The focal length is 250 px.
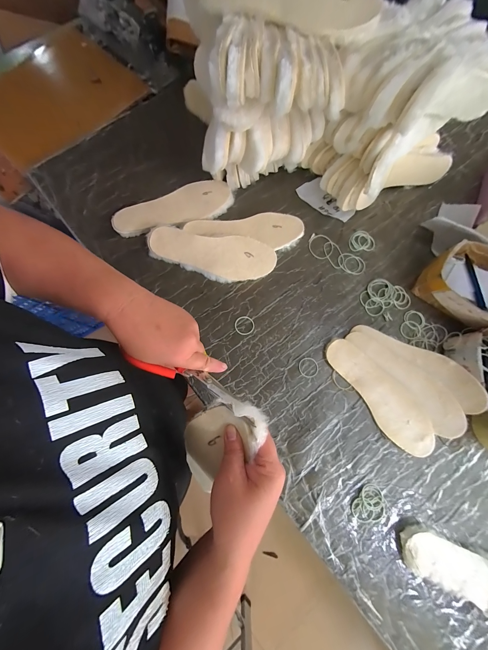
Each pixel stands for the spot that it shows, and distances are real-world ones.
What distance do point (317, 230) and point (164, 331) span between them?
0.487 meters

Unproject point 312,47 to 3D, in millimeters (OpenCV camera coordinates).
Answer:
(102, -416, 370)

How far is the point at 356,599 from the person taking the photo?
1.428 ft

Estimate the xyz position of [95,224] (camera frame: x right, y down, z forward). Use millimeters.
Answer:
(-348, -234, 578)

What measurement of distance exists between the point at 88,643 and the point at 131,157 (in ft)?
2.610

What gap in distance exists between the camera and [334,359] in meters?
0.523

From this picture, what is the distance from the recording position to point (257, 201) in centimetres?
61.5

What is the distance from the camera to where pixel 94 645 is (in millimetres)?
161

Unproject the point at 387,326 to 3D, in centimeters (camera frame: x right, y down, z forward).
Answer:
(32.0, 0.4, 55.2)

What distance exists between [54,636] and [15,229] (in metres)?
0.337

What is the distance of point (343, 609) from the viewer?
3.359 ft

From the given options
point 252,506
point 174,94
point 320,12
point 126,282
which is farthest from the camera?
point 174,94

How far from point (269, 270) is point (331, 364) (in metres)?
0.246

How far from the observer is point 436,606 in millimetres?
430

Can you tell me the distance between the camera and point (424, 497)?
1.559 ft

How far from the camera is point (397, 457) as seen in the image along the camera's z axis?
1.603ft

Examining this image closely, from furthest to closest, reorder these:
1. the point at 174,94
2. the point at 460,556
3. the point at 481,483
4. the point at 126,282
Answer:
the point at 174,94
the point at 481,483
the point at 460,556
the point at 126,282

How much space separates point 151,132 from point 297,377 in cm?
69.5

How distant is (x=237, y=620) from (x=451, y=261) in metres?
1.404

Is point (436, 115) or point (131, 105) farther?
point (131, 105)

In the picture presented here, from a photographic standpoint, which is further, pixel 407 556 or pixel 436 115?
pixel 436 115

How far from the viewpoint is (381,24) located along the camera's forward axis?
1.265 ft

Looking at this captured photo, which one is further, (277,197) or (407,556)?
(277,197)
